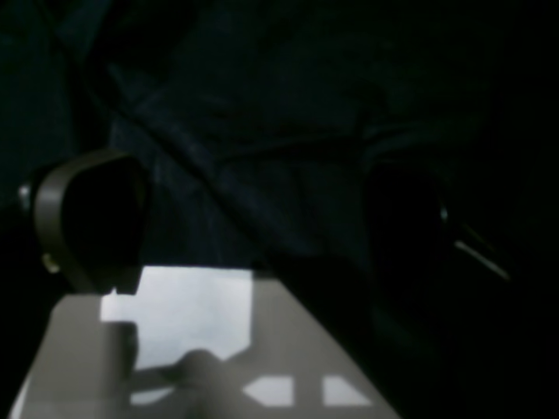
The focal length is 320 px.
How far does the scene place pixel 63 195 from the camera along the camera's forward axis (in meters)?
0.053

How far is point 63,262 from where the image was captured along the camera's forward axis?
5.8cm

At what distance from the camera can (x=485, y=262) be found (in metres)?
0.060

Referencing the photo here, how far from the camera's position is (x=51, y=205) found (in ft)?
0.171

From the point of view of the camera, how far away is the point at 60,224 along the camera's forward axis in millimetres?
53
